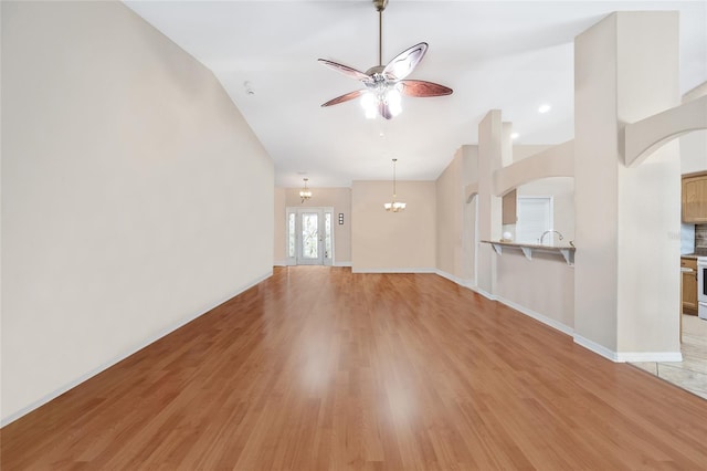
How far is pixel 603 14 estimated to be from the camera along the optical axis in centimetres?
300

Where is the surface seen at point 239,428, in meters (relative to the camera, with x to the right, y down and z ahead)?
(-0.69, 1.17, 1.84)

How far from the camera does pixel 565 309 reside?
367 centimetres

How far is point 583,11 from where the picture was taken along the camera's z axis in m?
3.00

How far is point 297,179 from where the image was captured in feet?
32.6

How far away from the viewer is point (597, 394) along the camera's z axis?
7.33 feet

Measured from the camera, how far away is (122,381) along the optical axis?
96.0 inches

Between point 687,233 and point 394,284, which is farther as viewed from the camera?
point 394,284

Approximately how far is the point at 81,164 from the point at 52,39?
88 cm

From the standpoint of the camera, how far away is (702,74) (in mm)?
4285

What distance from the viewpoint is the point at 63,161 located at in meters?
2.29

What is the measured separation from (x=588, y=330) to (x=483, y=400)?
182 centimetres

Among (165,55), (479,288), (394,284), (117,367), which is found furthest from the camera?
(394,284)

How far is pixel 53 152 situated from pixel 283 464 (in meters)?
2.62

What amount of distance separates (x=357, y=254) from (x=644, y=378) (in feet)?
24.6

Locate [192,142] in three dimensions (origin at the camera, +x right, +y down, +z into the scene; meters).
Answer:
(-2.18, -1.26, 4.12)

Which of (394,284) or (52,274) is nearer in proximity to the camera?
(52,274)

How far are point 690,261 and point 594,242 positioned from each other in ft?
9.23

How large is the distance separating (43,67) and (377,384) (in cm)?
334

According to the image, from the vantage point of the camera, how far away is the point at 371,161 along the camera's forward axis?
26.8 feet

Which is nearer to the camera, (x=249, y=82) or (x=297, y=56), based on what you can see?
(x=297, y=56)

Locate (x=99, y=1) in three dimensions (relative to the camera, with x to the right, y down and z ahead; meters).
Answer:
(-2.15, -1.98, 2.58)

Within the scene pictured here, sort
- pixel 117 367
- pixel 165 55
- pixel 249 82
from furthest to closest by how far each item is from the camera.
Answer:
pixel 249 82
pixel 165 55
pixel 117 367
